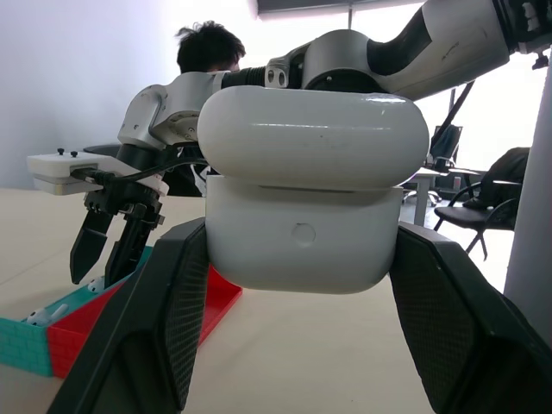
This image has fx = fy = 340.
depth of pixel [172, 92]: 33.0 centimetres
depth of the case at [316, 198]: 8.4 centimetres
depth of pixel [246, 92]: 7.8 centimetres
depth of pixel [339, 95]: 7.9 centimetres
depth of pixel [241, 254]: 8.7 centimetres
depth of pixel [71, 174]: 27.6 centimetres
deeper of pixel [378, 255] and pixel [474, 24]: Pixel [474, 24]
